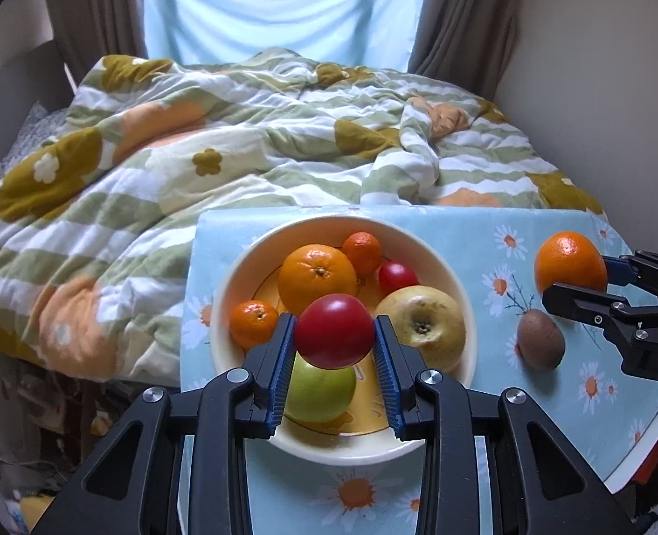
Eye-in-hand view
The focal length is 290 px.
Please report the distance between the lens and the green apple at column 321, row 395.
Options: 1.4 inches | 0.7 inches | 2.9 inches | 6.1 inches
6.1 inches
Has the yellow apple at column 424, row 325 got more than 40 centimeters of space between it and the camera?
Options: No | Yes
No
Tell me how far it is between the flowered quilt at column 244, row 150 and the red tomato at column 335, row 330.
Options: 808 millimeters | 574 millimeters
574 millimeters
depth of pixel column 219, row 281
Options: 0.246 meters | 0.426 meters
0.246 meters
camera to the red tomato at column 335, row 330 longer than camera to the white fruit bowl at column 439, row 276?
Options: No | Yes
No
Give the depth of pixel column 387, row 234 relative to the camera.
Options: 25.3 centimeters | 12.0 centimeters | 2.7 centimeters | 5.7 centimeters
25.3 centimeters
